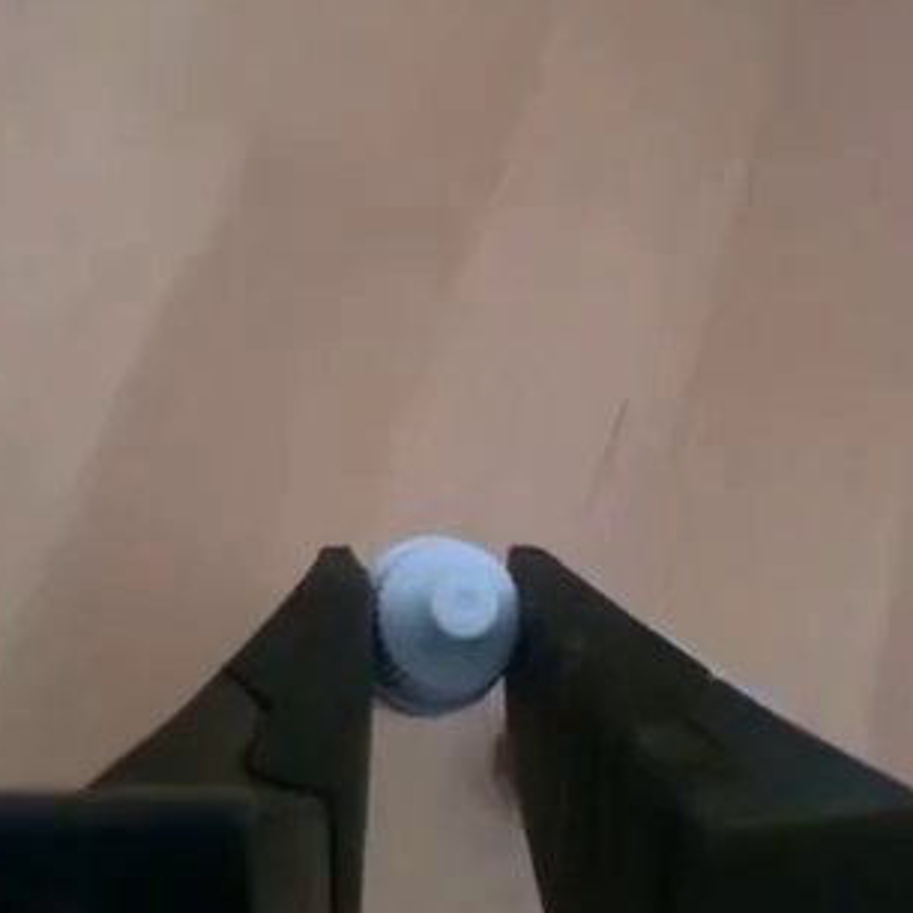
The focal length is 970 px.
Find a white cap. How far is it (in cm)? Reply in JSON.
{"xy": [444, 588], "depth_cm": 9.3}
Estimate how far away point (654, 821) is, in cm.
6.1
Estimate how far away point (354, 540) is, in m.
0.161
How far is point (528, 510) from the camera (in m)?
0.167
